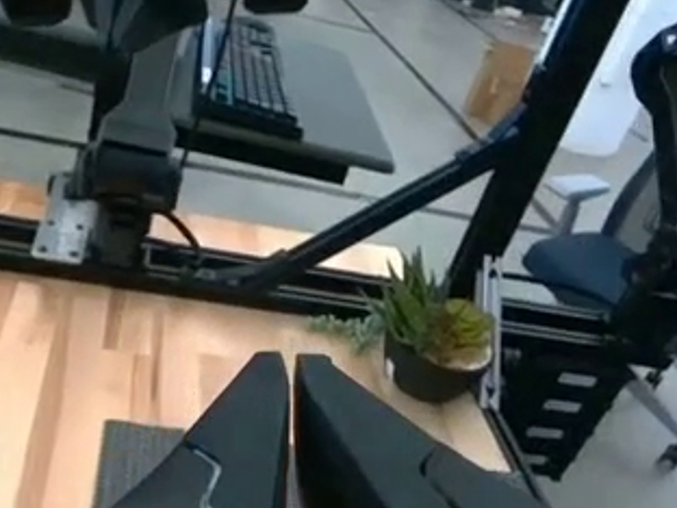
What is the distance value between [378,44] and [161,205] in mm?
4439

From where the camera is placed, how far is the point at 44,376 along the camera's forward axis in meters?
0.543

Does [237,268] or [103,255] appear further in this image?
[237,268]

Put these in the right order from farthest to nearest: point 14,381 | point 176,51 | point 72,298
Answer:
point 176,51 → point 72,298 → point 14,381

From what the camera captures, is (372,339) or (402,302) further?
(372,339)

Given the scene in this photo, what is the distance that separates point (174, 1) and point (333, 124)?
2.353 feet

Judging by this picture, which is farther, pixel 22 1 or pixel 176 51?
pixel 176 51

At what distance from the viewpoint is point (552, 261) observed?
6.778 feet

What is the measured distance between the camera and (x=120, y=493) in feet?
1.555

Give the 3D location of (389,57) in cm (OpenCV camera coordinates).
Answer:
(31.0, -128.3, 471.5)

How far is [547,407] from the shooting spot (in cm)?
85.3

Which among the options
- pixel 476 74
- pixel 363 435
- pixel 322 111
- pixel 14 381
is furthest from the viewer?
pixel 476 74

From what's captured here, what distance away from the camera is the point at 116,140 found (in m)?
0.610

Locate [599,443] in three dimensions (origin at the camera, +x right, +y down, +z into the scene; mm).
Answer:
(726, 539, 2121)

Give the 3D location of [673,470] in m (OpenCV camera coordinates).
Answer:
(0.927, 0.609, 2.135)

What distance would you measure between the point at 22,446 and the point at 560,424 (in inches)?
24.60

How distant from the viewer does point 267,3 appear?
0.407 m

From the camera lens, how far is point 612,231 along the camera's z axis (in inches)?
93.30

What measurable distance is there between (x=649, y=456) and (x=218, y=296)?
6.009 ft

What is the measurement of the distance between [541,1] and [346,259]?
16.892 feet

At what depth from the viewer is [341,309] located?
2.432 ft

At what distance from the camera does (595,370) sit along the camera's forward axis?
33.05 inches
